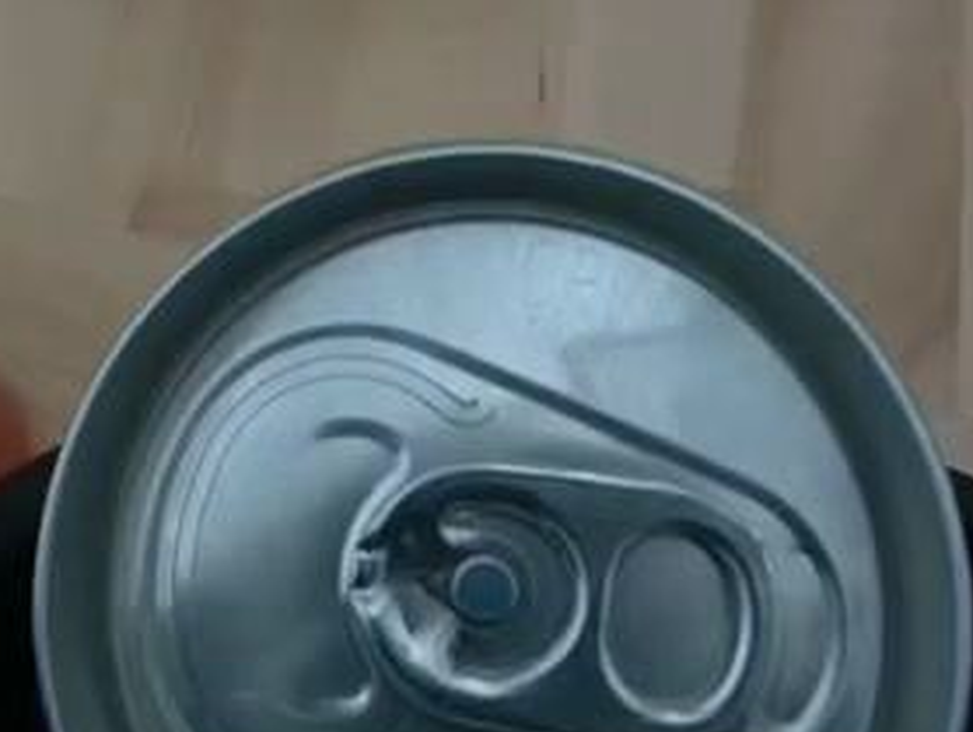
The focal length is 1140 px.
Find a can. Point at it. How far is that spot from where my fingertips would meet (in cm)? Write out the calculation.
Where the fingertips would meet: at (485, 493), depth: about 11.0 cm
Can: at (505, 576), depth: about 7.5 cm
Ahead = object depth - fingertip depth = 7.5 - 11.0 = -3.5 cm
Right of the fingertips: about -0.2 cm
Down from the fingertips: about 0.0 cm
Straight-line distance = sqrt(ahead^2 + right^2 + down^2) = sqrt((-3.5)^2 + (-0.2)^2 + 0.0^2) = 3.5 cm
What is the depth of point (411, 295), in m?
0.083
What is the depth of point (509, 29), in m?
0.271
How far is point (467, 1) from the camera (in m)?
0.273
